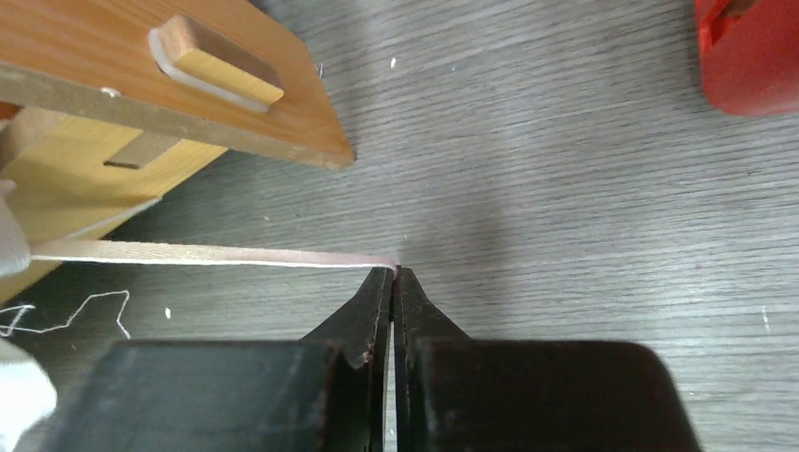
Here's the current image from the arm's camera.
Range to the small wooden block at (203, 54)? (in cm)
approximately 9.3 cm
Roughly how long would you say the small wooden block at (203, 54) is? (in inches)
approximately 1.4 in
